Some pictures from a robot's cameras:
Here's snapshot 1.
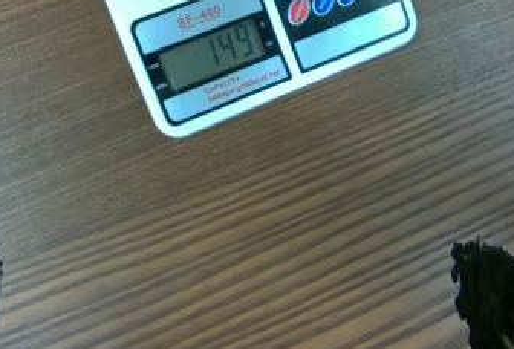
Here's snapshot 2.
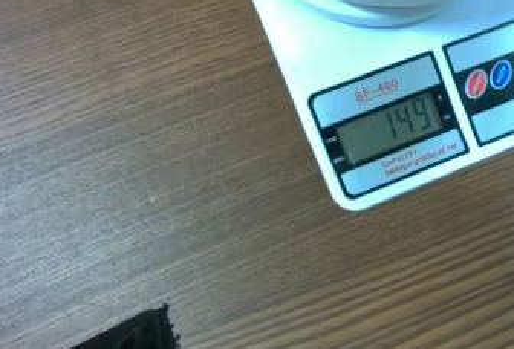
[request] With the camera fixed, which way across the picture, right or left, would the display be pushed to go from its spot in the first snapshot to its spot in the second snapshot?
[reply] Right.
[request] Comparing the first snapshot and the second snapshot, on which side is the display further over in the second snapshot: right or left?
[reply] Right.
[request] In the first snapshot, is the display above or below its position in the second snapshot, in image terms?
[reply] Above.
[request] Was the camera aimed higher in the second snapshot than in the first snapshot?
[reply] Yes.
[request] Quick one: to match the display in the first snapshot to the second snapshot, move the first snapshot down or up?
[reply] Down.
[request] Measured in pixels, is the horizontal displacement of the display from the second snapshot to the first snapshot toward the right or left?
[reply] Left.
